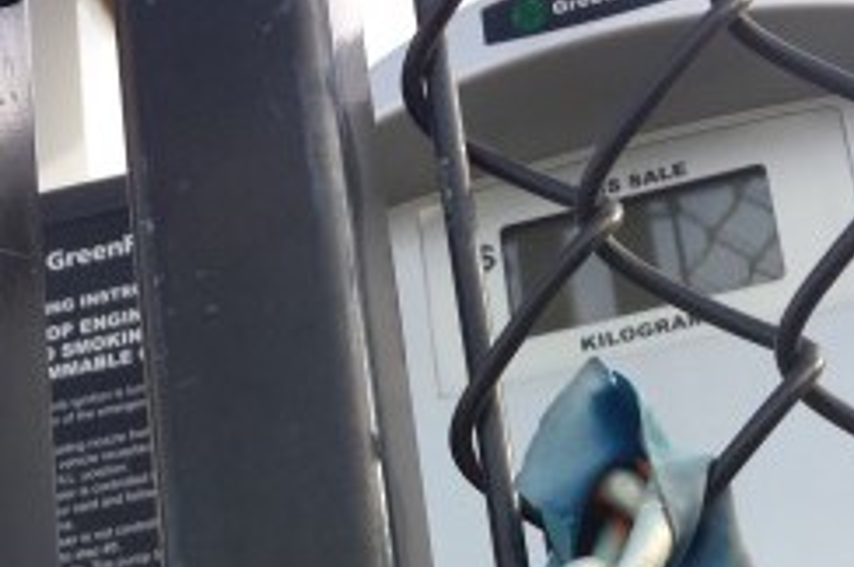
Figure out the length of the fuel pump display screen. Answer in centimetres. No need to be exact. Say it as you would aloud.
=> thirteen centimetres
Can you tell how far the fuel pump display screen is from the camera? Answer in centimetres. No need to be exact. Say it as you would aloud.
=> one hundred twenty-six centimetres
